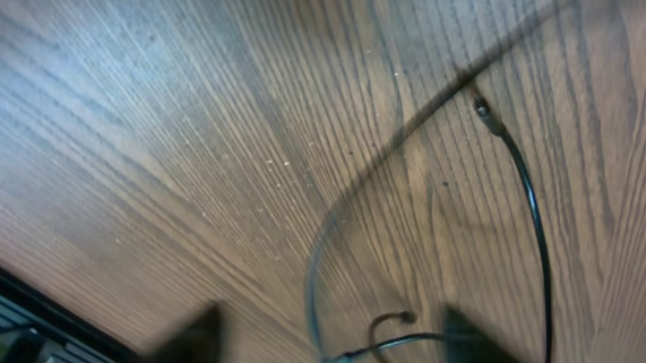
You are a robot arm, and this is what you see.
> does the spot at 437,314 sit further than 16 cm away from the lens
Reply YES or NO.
YES
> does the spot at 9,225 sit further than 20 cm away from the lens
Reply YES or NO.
YES
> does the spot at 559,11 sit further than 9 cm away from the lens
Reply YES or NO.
YES
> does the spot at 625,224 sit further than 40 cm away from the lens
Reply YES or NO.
NO
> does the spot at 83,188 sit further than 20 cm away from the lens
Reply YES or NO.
YES
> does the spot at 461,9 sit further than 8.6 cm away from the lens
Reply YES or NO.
YES
